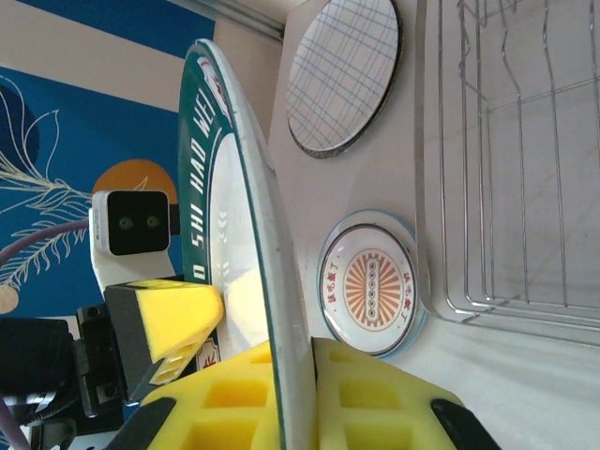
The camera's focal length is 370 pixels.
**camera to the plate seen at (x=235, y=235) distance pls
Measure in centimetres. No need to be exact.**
around 16 cm

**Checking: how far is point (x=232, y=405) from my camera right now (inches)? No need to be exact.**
around 3 in

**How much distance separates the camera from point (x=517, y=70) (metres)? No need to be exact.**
around 0.39 m

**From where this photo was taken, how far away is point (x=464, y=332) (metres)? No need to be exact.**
around 0.41 m

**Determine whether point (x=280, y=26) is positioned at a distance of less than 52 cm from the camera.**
nope

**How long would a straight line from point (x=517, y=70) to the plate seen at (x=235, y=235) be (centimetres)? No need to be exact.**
around 38 cm

